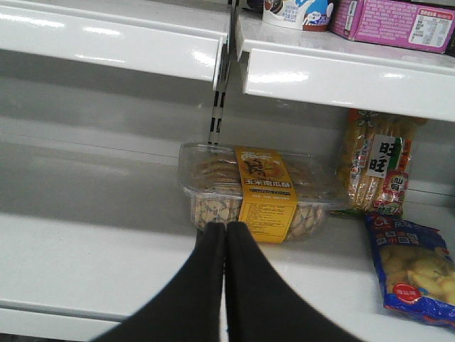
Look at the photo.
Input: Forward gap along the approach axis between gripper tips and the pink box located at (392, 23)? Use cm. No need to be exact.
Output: approx. 22 cm
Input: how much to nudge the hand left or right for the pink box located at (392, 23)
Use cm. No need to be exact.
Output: 14 cm right
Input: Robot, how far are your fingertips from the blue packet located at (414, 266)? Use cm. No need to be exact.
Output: approx. 43 cm
